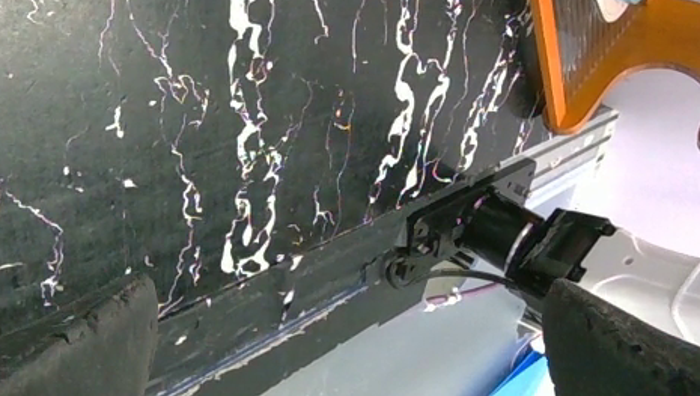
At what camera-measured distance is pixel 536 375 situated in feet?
3.396

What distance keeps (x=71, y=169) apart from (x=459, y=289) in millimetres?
479

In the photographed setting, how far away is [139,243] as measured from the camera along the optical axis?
349mm

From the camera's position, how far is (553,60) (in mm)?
554

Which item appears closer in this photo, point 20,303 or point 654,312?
point 20,303

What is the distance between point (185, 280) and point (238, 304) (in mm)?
56

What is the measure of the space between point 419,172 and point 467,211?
0.095 meters

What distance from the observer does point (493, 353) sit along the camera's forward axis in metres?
0.892

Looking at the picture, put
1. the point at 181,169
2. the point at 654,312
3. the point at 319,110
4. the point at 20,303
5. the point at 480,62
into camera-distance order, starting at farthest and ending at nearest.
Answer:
the point at 480,62 > the point at 654,312 > the point at 319,110 > the point at 181,169 > the point at 20,303

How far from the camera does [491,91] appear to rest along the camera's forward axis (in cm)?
55.1

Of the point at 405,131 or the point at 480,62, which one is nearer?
the point at 405,131

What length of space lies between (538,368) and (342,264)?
62.7 cm

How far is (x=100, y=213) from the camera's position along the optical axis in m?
0.322

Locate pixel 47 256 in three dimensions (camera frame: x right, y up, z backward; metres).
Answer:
(-0.145, -0.028, -0.311)

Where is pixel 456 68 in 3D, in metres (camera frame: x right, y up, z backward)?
(0.082, 0.099, -0.497)

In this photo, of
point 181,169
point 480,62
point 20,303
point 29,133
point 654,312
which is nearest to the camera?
point 29,133

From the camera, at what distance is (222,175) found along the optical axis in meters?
0.370

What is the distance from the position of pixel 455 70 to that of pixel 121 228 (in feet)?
0.914

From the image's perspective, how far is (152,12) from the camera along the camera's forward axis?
0.960 ft

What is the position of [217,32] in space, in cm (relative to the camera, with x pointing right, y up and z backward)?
(-6.6, 8.2, -32.3)

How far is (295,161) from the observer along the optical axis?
0.412 m

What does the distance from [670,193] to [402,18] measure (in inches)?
19.97
